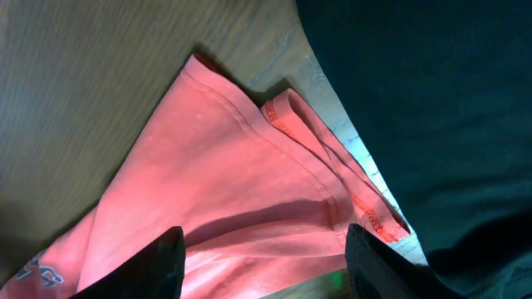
Prompt: so is the cloth at (241, 173) left of the tool tip or what
Response: yes

Prompt: Robot, how far forward along the approach axis is the cloth at (241, 173) from your fingertips in millimeters? No need to be exact. Digits only.
Response: 121

